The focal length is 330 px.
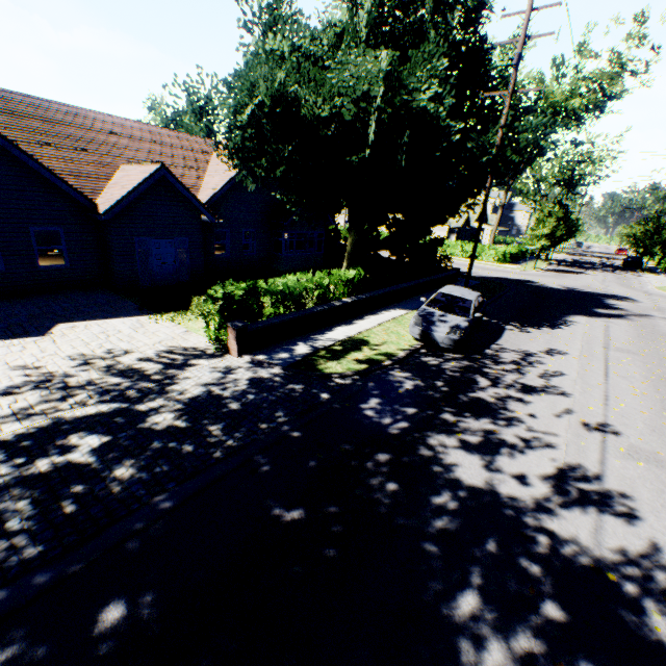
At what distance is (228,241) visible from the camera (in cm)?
1975

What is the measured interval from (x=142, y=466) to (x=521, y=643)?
18.2ft

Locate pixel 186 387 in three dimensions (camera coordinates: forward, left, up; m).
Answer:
(7.73, 3.39, -1.27)

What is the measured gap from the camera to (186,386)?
778 cm

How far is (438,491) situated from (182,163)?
21.0m

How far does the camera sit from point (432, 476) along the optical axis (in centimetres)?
578

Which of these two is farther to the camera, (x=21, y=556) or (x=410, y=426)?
(x=410, y=426)

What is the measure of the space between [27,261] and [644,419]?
20.7m

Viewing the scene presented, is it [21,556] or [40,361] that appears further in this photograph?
[40,361]

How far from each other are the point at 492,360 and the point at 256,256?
52.6 ft

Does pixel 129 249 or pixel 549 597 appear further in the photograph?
pixel 129 249

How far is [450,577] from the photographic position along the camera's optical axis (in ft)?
13.7

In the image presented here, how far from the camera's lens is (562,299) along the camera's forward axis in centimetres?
2145

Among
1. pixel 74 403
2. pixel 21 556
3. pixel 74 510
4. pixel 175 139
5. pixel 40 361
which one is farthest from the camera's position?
pixel 175 139

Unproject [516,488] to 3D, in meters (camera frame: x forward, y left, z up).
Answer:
(5.68, -3.13, -2.65)

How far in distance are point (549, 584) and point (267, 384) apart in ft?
20.2

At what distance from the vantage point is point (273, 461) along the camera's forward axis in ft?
18.9

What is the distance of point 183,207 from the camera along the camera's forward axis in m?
16.0

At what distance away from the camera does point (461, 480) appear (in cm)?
575

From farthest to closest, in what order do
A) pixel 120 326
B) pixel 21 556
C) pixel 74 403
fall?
pixel 120 326, pixel 74 403, pixel 21 556

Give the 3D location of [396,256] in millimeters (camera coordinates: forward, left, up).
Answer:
(23125, -4444, 5312)

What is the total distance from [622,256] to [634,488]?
275 ft

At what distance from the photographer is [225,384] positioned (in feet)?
26.1
